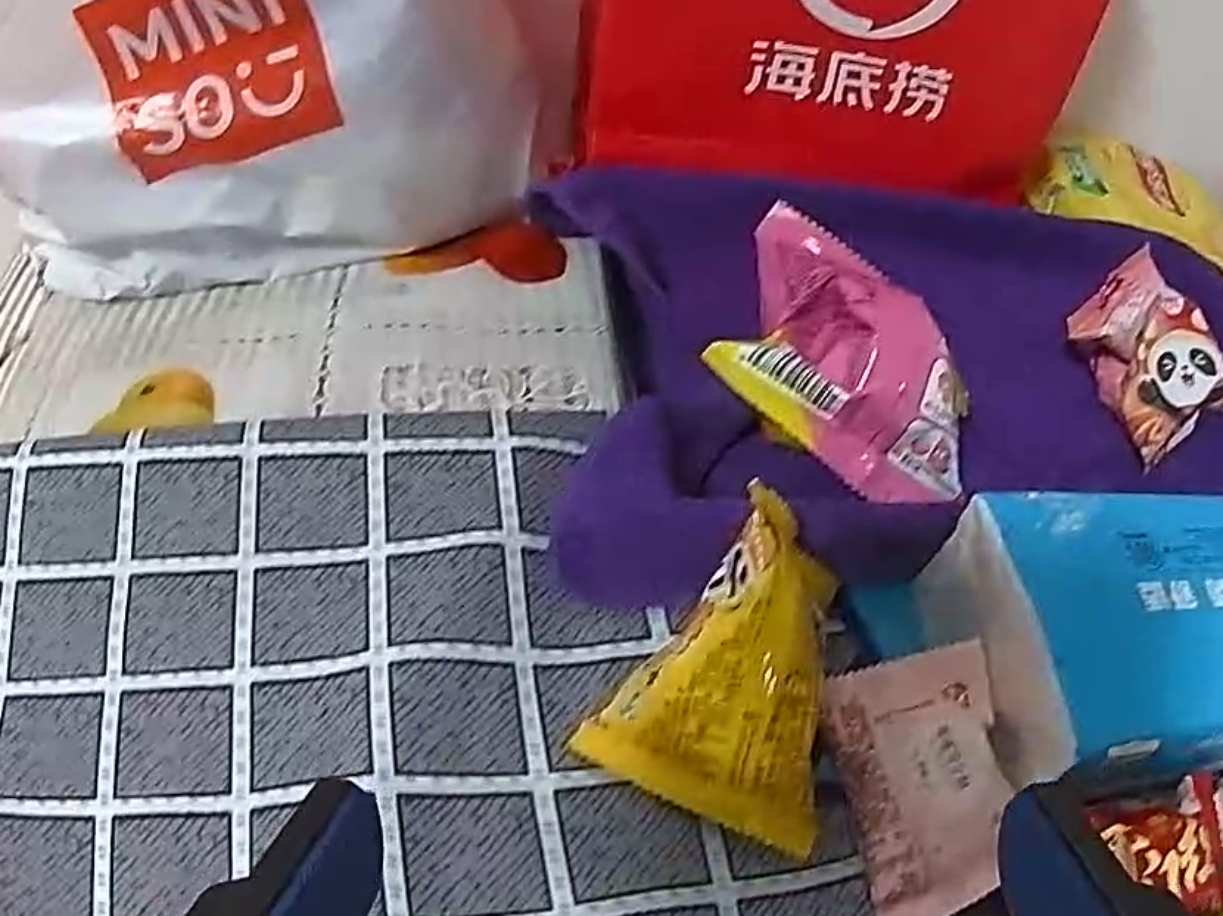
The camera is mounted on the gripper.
Which is the more faraway one, the panda packet at column 1160, row 368 or the pink packet at column 906, row 726? Answer: the panda packet
Before I pick it up, is the pink packet at column 906, row 726 wider than 9 cm? Answer: nope
how far apart the pink packet at column 906, row 726 and the panda packet at column 1160, row 368 Answer: about 22.2 cm
